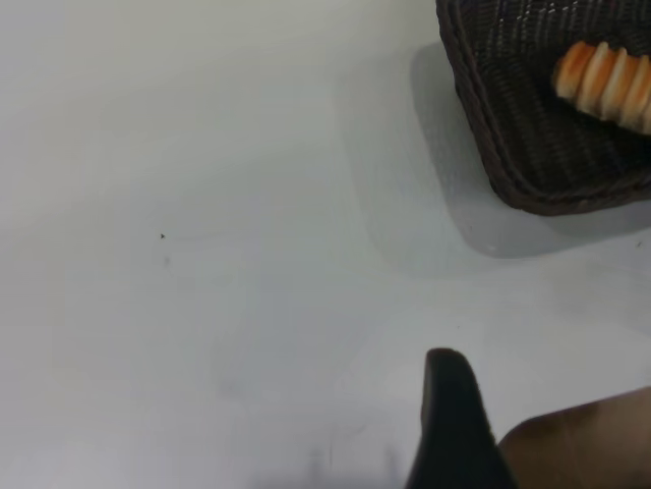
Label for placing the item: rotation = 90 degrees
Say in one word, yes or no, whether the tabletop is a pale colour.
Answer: Yes
Estimate the real-world distance between the bread at pixel column 608, row 85 and the basket at pixel column 529, row 143. I need it in centimeters. Number only.
Answer: 7.2
Estimate the camera's range to the basket at pixel column 529, row 143. I need it in centimeters. Number only.
Answer: 50.4
Along the viewing direction, how far away is the spot at column 588, row 179, in centimeters? Number only.
Answer: 49.4
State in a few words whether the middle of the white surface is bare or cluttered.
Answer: Mostly bare
Guess how far the bread at pixel column 608, row 85 is from the lens. I need it in centimeters. Number only.
Answer: 45.5
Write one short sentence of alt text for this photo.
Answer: A dark woven basket holding a ridged, golden-brown bread-like item sits on a white surface near a gripper.
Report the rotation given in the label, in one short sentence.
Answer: The label gives a rotation of 90 degrees.
